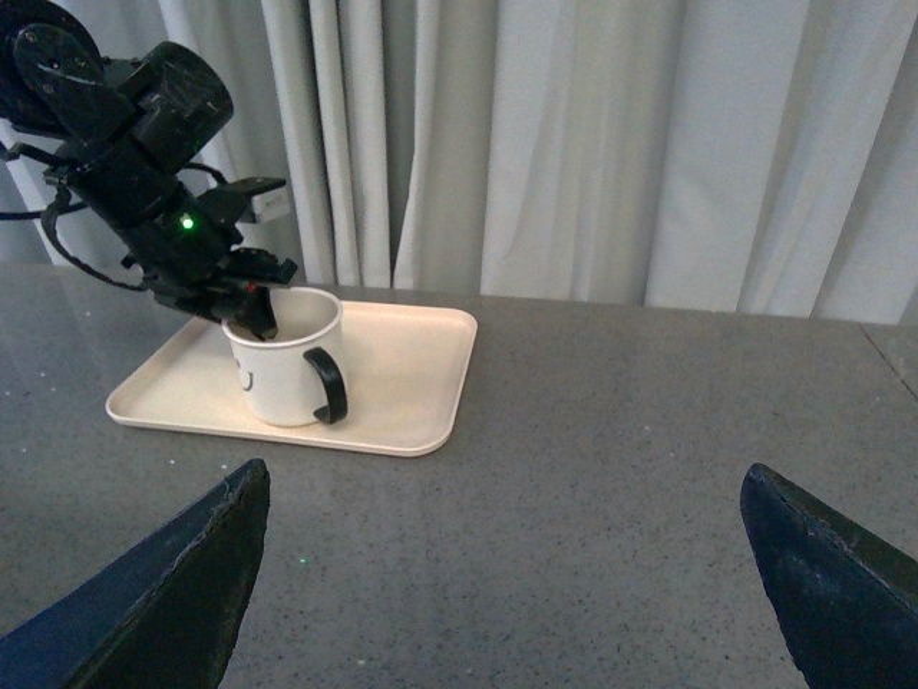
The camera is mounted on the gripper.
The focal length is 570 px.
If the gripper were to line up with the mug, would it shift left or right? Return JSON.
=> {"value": "left"}
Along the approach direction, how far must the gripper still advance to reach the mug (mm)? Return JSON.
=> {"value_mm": 299}
